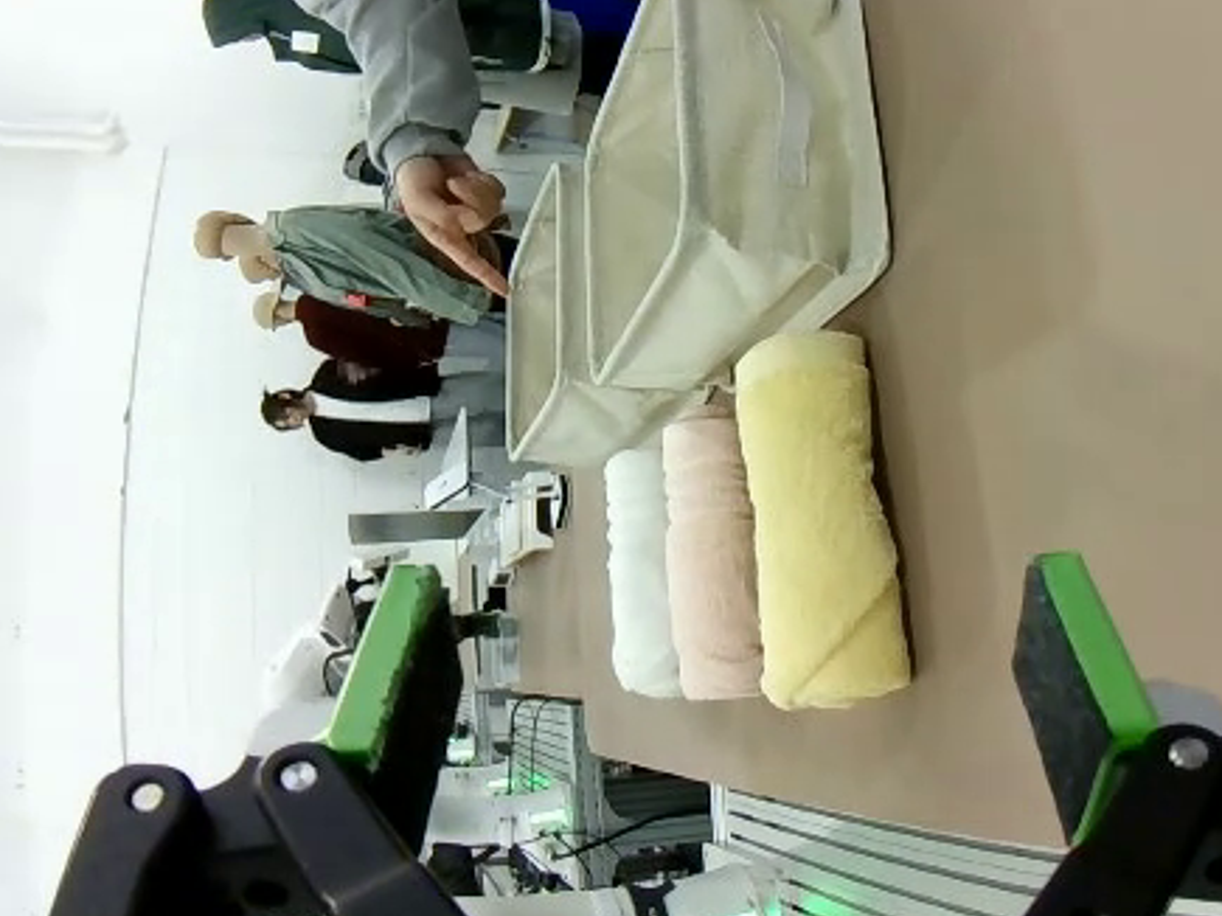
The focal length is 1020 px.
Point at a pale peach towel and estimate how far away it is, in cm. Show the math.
Location: (706, 476)
Edges: (701, 412), (719, 698)
Span in pixels = √((719 - 701)² + (698 - 412)²) = 287 px
Real span ≈ 20.6 cm
Distance from the camera = focal length × real span / span in pixels = 1020 × 20.6 / 287 = 73.2 cm
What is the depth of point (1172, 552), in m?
0.37
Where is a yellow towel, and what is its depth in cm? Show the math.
Location: (830, 597)
Edges: (806, 336), (838, 703)
Span in pixels = √((838 - 806)² + (703 - 336)²) = 368 px
Real span ≈ 20.7 cm
Distance from the camera = focal length × real span / span in pixels = 1020 × 20.7 / 368 = 57.4 cm
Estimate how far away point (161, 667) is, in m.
3.98
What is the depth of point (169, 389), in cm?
458.9
